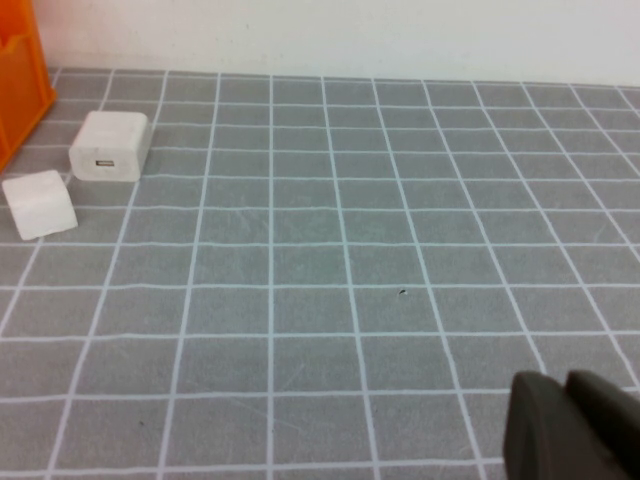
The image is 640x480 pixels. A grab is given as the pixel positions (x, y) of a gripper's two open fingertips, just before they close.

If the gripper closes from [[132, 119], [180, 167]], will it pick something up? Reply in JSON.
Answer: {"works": false, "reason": "slips"}

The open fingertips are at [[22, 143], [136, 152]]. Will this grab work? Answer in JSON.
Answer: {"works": false, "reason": "finger_hits_object"}

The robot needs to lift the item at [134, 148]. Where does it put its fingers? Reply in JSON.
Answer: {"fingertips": [[59, 150], [173, 159]]}

